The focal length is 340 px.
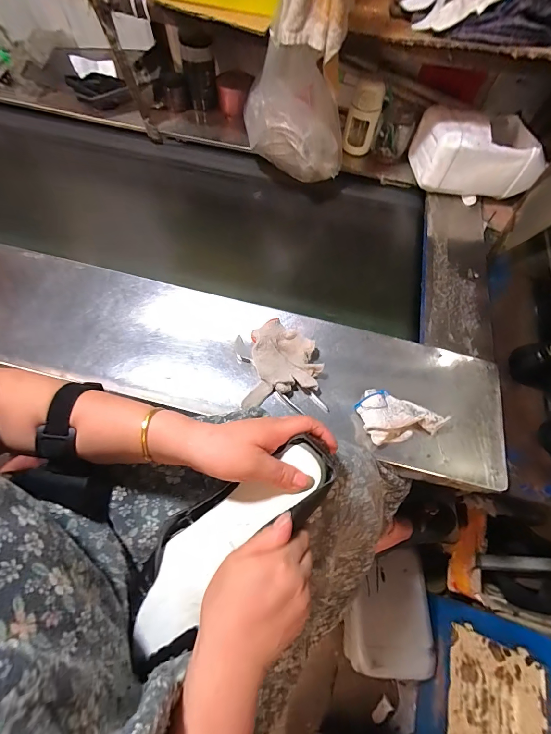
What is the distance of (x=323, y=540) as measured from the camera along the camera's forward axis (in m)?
0.390

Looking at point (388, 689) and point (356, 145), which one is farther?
point (388, 689)

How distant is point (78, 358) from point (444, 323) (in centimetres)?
65.6

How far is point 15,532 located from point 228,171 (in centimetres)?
89.5

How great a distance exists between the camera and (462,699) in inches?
29.21

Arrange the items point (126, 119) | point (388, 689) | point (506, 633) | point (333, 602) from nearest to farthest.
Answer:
1. point (333, 602)
2. point (506, 633)
3. point (126, 119)
4. point (388, 689)

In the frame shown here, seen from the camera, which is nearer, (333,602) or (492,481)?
(492,481)

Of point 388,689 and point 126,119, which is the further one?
point 388,689

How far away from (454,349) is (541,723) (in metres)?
0.639

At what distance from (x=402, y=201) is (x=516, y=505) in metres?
0.733

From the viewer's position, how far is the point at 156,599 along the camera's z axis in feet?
1.041

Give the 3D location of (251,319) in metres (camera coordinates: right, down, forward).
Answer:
(-0.042, -0.084, 0.596)

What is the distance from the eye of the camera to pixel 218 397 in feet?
1.813

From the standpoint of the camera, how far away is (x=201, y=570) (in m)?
0.312

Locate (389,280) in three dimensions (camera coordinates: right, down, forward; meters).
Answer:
(0.243, -0.183, 0.716)

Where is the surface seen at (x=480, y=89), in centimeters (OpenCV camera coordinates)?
(50.7, -68.7, 83.5)

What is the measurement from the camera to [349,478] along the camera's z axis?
40.1cm

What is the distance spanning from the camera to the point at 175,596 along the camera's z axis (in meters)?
0.312

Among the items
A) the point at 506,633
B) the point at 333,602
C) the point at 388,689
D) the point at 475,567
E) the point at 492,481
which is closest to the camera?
the point at 492,481

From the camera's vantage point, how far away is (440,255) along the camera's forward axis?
0.724 metres

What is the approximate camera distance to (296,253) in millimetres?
870

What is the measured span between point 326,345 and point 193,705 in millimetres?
477

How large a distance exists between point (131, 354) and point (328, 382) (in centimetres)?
33.3
